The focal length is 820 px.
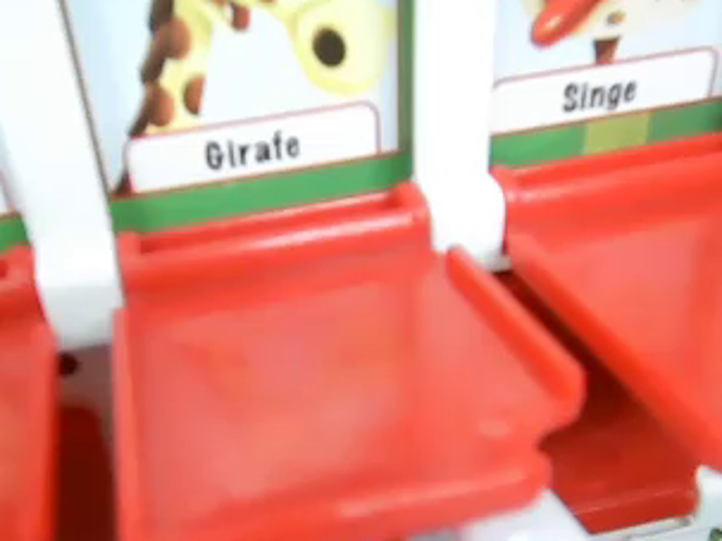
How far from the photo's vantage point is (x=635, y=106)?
0.078 metres

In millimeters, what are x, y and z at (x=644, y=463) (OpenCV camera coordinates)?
(31, 21, 90)

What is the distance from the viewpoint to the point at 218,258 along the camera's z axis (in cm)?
6.5

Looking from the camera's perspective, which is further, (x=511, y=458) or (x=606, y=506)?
(x=606, y=506)

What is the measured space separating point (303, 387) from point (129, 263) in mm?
20

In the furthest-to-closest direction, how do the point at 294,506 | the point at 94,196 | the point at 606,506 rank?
1. the point at 606,506
2. the point at 94,196
3. the point at 294,506

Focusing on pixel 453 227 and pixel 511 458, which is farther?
pixel 453 227

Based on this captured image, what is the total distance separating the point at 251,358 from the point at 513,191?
28 mm

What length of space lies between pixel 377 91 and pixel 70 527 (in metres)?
0.049

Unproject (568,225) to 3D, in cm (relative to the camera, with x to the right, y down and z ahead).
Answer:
(1.7, -0.4, 6.9)

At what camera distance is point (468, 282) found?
6.2cm

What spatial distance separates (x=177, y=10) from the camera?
64mm

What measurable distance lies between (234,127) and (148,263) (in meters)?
0.014

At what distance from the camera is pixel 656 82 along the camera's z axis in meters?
0.077

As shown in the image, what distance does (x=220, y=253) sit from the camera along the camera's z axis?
0.213 feet

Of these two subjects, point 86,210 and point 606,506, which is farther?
point 606,506

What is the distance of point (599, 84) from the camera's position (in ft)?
0.250

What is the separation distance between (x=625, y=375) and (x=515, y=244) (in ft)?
0.058

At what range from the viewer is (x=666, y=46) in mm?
76

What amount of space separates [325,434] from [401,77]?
0.035 m

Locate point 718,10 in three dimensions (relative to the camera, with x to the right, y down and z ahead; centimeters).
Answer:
(3.0, -2.2, 7.6)

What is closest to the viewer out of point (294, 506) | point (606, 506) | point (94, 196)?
point (294, 506)

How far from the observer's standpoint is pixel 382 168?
7.4cm
